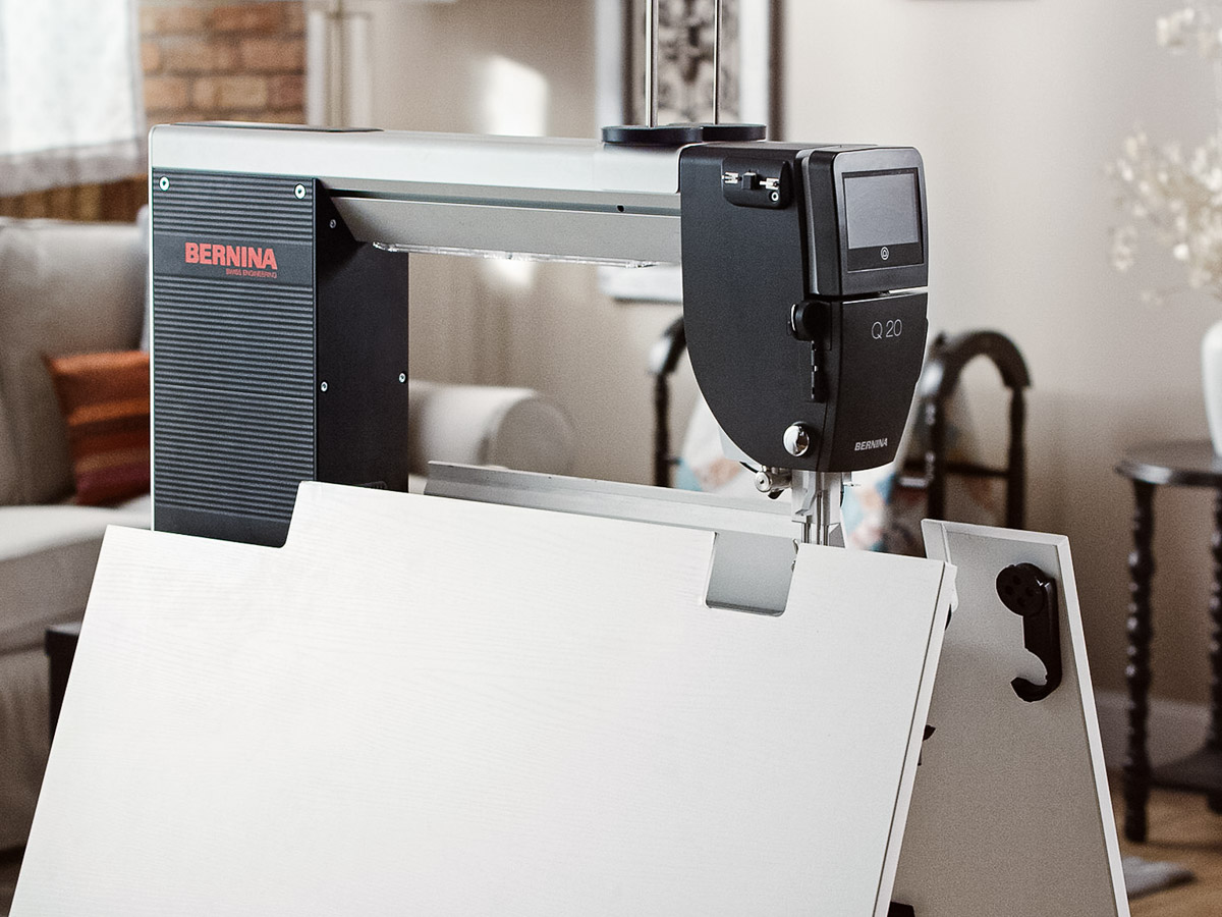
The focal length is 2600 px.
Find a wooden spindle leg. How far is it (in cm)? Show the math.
Location: (1137, 661)
Opposite edges: (1135, 840), (1143, 481)
Size in the image = √((1143 - 1135)² + (840 - 481)²) = 359 px
True size ≈ 62.2 cm
Distance from the camera = focal length · true size / size in the image = 2600 · 62.2 / 359 = 450.5 cm
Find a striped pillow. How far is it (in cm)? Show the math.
Location: (105, 422)
Opposite edges: (98, 354), (114, 502)
Size in the image = √((114 - 98)² + (502 - 354)²) = 149 px
True size ≈ 28.1 cm
Distance from the camera = focal length · true size / size in the image = 2600 · 28.1 / 149 = 490.3 cm
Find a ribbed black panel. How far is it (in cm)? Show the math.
Location: (230, 359)
Opposite edges: (230, 534), (233, 175)
Size in the image = √((233 - 230)² + (534 - 175)²) = 359 px
True size ≈ 40.0 cm
Distance from the camera = focal length · true size / size in the image = 2600 · 40.0 / 359 = 289.7 cm
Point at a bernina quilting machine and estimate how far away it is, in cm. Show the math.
Location: (387, 197)
Opposite edges: (155, 313), (925, 276)
Size in the image = √((925 - 155)² + (313 - 276)²) = 771 px
True size ≈ 81.9 cm
Distance from the camera = focal length · true size / size in the image = 2600 · 81.9 / 771 = 276.2 cm
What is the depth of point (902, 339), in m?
2.63
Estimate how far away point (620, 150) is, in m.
2.66
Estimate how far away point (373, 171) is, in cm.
278.6
